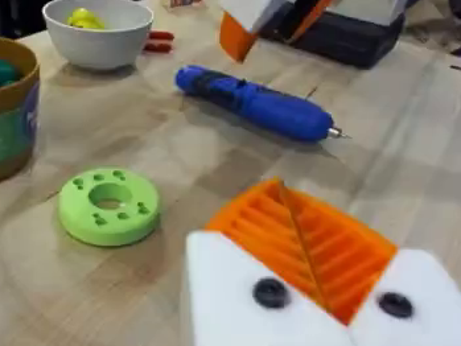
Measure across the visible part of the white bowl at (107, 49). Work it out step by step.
Physical size: about 12.8 cm
Edge pixels: (49, 32), (148, 32)
Size in pixels = 148 - 49 = 99 px
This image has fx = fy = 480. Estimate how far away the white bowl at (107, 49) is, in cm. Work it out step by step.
Distance = focal length * physical size / size in pixels = 480 * 12.8 / 99 = 62.1 cm
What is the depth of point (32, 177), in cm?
46.5
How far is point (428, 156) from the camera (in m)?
0.562
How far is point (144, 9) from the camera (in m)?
0.684
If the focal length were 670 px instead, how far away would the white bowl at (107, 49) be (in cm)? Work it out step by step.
Distance = focal length * physical size / size in pixels = 670 * 12.8 / 99 = 86.6 cm
